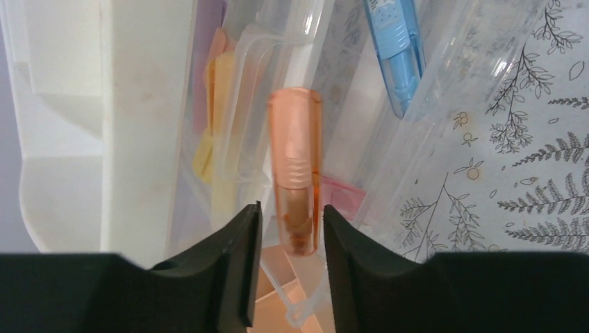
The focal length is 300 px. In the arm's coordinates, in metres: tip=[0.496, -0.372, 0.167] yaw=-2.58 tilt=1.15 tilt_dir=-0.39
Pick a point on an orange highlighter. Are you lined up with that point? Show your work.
Orange highlighter: pixel (295, 102)
Spot straight below the gripper: (291, 207)
Offset right in the image ~ 0.010 m
Offset up in the image ~ 0.050 m
Image right, in the arm's axes = (cos(yaw), sin(yaw)) = (cos(-2.58), sin(-2.58)) = (-0.846, -0.533)
Image up, in the arm's axes = (-sin(yaw), cos(yaw)) = (0.533, -0.846)
Move = offset right * image right + offset up * image up = 0.010 * (-0.846, -0.533) + 0.050 * (0.533, -0.846) = (0.018, -0.048) m
New position = tip + move = (0.496, -0.372) + (0.018, -0.048) = (0.514, -0.420) m
Distance to move = sqrt(0.018**2 + (-0.048)**2) = 0.051 m
Lined up (within 0.02 m)? 0.051 >= 0.02, so no
